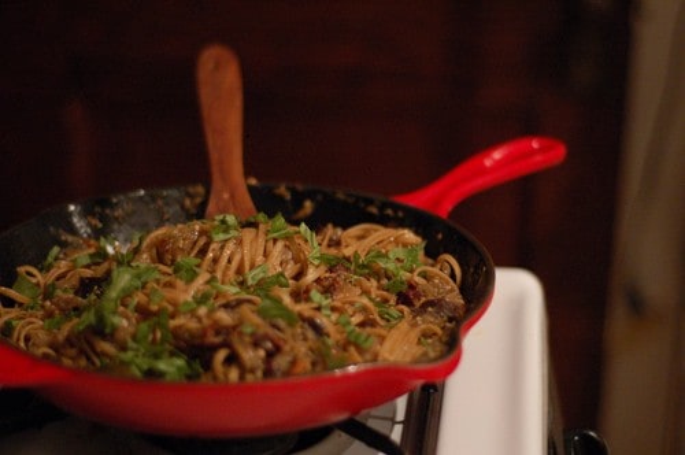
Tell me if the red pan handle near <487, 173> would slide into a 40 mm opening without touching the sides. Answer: yes
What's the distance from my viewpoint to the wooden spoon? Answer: roughly 955 mm
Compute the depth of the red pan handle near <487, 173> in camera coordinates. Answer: roughly 951 mm
